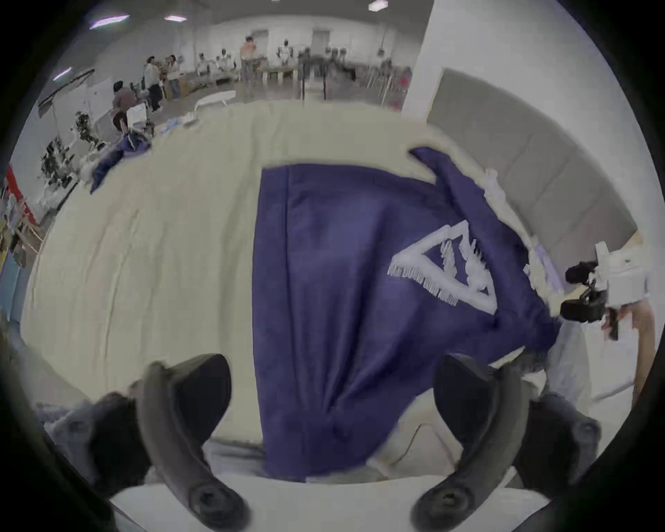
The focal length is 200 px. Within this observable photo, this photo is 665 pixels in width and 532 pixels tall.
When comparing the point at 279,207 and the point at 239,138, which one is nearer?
the point at 279,207

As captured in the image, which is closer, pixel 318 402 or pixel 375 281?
pixel 318 402

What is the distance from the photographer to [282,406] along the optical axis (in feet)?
0.55

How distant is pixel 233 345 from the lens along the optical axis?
19.3 cm

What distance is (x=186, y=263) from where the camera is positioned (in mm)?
230

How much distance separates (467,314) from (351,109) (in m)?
0.97

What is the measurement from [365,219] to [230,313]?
23.5 centimetres

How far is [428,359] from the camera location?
22.1cm

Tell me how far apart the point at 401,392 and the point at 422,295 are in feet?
0.45

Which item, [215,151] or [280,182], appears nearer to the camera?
[280,182]

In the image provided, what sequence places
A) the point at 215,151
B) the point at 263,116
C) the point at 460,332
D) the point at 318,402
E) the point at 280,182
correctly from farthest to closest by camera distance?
the point at 263,116 > the point at 215,151 > the point at 280,182 > the point at 460,332 > the point at 318,402

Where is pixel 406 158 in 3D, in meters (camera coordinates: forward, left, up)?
(0.500, -0.216, 0.318)

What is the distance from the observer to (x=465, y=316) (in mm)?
258

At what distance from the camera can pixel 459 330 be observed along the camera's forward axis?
24.6cm

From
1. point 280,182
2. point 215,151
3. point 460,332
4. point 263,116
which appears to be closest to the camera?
point 460,332

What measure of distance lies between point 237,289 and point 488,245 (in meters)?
0.44

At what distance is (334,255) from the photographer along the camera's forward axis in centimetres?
27.2

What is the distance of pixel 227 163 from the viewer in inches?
14.01

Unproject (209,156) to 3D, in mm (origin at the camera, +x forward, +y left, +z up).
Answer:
(370, 303, 270)

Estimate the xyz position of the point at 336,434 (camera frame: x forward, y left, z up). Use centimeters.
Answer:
(16.2, -0.4, -18.0)

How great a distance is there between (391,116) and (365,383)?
3.812 ft

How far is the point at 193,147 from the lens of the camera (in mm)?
394

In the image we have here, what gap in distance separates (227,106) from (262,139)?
58.5 cm
